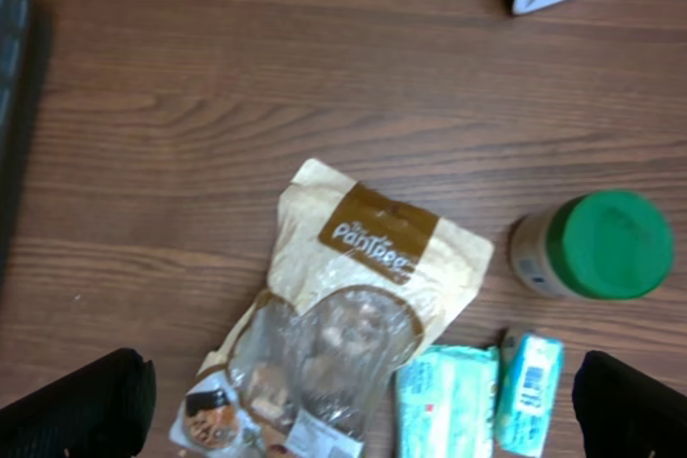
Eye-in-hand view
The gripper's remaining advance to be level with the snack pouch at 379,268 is 0.17 m.
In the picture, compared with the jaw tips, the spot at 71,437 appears lower.
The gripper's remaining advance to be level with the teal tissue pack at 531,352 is 0.14 m.
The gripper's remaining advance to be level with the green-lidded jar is 0.14 m.
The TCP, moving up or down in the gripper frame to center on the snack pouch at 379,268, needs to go 0.08 m down.
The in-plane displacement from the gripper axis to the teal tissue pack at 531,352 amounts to 0.12 m to the right and 0.12 m down.
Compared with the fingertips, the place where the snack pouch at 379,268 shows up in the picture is higher.
